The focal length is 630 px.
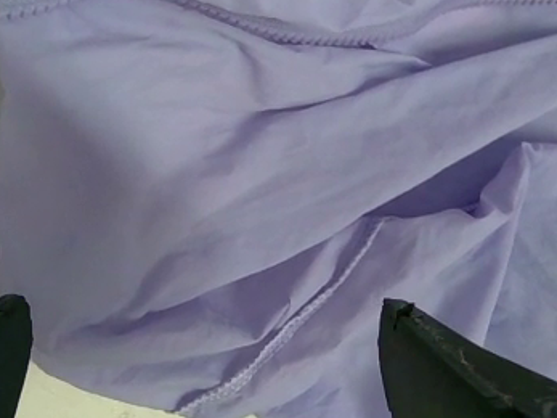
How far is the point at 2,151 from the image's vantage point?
0.161m

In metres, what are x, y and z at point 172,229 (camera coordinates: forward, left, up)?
(0.205, 0.035, -0.007)

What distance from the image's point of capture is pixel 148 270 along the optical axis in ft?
0.658

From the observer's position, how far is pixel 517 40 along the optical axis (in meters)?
0.255

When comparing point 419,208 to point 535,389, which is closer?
point 535,389

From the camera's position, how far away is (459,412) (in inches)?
3.84

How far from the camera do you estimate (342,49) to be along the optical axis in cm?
21.5

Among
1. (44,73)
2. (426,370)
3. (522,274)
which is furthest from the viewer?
(522,274)

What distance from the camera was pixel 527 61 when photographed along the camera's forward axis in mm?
238

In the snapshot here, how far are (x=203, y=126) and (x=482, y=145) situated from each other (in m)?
0.098

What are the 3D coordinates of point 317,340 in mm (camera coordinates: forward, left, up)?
(223, -13, -46)

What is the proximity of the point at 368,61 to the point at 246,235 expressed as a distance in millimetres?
72

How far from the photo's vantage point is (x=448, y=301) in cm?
26.2

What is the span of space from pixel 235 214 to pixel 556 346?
156mm

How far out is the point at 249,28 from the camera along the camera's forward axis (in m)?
0.194

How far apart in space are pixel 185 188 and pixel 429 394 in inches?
4.62

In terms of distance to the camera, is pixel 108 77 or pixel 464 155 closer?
pixel 108 77
